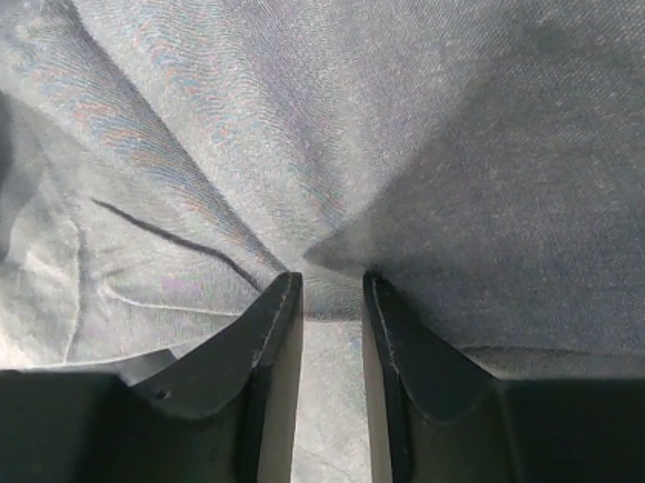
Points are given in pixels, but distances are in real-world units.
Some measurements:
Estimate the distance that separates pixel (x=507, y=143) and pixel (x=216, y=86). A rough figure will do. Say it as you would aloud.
seven centimetres
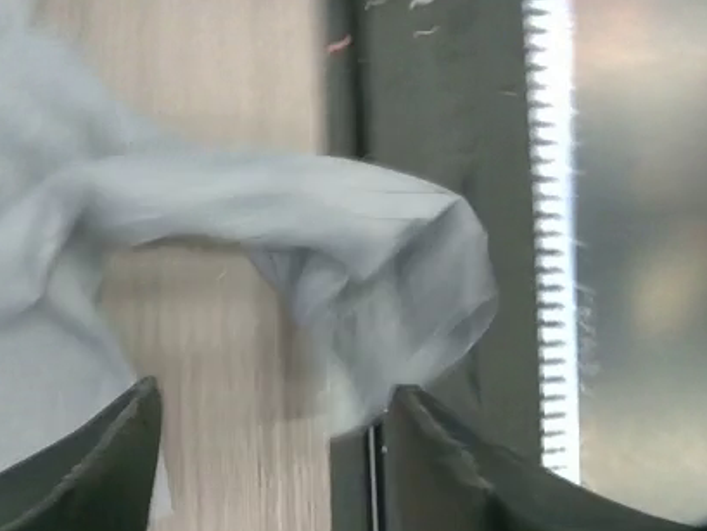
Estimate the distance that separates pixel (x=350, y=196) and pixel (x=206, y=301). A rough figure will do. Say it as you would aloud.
ten centimetres
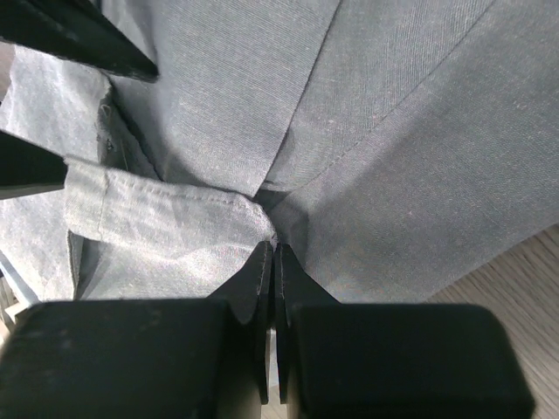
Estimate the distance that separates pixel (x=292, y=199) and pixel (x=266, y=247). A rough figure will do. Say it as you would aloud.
two centimetres
